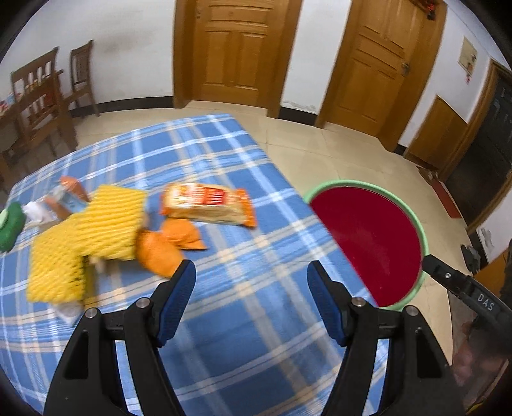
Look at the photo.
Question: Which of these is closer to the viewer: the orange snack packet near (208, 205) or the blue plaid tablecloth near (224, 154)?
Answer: The orange snack packet

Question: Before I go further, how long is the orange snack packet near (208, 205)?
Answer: 9.8 centimeters

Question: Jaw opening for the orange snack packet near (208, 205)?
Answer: 4.1 centimeters

